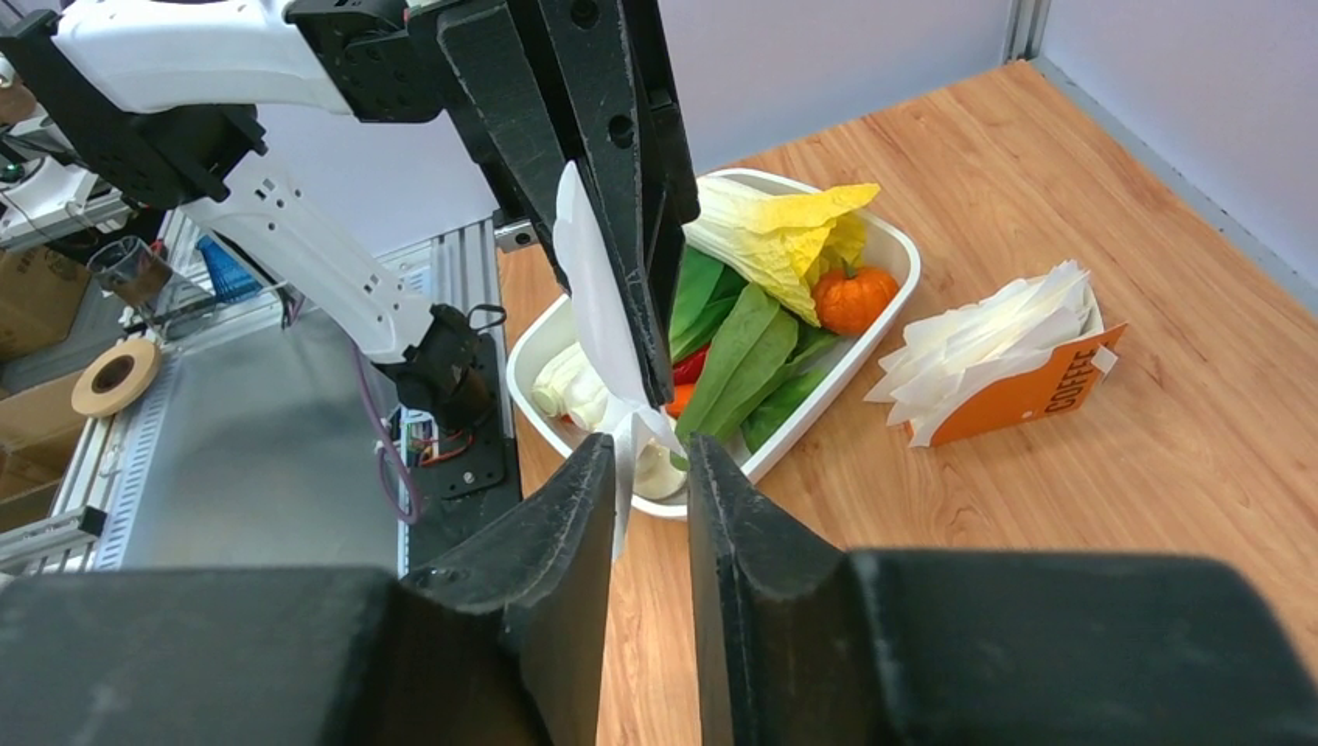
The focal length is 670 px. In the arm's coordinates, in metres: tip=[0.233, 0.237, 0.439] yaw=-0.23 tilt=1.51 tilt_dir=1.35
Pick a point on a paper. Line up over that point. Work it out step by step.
Paper: pixel (633, 423)
Spot straight below the gripper: (769, 732)
Offset right in the picture ~ -0.001 m
Offset up in the picture ~ 0.015 m
Picture right, in the arm's axes = (cos(yaw), sin(yaw)) = (cos(-0.23), sin(-0.23)) = (0.974, -0.228)
Picture up, in the arm's axes = (-sin(yaw), cos(yaw)) = (0.228, 0.974)
Move = offset right * picture right + offset up * picture up = -0.001 * (0.974, -0.228) + 0.015 * (0.228, 0.974) = (0.002, 0.015) m
Target = tip + move = (0.233, 0.237) + (0.002, 0.015) = (0.235, 0.252) m
Length of the move = sqrt(0.002**2 + 0.015**2) = 0.015 m
Already lined up (within 0.02 m)? 0.015 < 0.02, so yes
